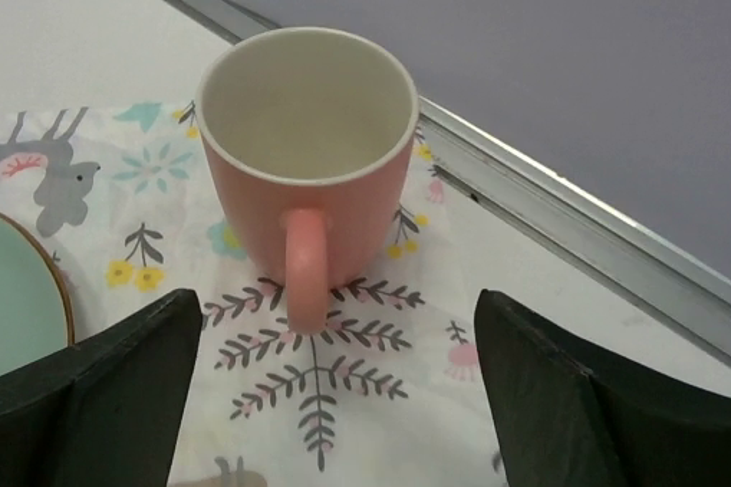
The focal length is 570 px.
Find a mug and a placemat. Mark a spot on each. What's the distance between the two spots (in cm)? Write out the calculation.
Mug: pixel (308, 109), depth ≈ 24.1 cm
Placemat: pixel (336, 447), depth ≈ 23.4 cm
Difference in the image plane ≈ 14.1 cm
Depth difference = 24.1 - 23.4 = 0.7 cm
Distance = √(difference in the image plane² + depth difference²) = √(14.1² + 0.7²) = 14.1 cm
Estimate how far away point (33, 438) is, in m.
0.070
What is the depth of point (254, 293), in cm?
27.3
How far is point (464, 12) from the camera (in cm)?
29.5
